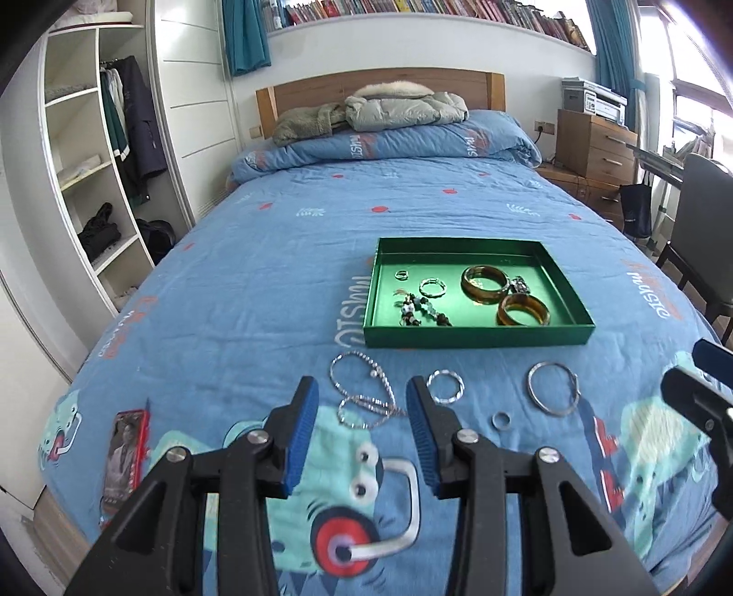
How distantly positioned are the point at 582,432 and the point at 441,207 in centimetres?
57.7

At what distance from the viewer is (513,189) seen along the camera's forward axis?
781mm

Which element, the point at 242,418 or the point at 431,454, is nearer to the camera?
the point at 431,454

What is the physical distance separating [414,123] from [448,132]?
0.538ft

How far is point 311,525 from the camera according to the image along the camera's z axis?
19.3 cm

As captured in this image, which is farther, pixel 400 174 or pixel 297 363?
pixel 400 174

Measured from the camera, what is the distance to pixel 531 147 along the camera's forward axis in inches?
41.75

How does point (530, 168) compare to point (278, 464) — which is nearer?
point (278, 464)

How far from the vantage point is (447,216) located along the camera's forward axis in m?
0.604

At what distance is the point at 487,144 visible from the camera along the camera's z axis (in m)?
1.085

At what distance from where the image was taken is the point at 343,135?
3.713 feet

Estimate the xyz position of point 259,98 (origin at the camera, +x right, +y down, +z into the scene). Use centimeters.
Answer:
(-66.5, -134.6, 133.9)

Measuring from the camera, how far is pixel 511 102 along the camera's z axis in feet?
4.174

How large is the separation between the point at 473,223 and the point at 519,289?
0.264 meters

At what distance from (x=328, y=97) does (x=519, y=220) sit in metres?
1.446

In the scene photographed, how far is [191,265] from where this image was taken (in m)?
0.586

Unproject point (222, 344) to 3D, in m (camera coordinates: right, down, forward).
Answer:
(-0.200, 0.051, 0.364)

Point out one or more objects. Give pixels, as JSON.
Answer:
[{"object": "twisted silver ring", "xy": [445, 386]}, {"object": "beaded bracelet", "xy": [419, 312]}, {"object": "red card", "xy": [126, 452]}, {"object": "large silver hoop", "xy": [553, 389]}, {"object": "small ring", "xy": [500, 418]}, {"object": "chair", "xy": [697, 239]}]
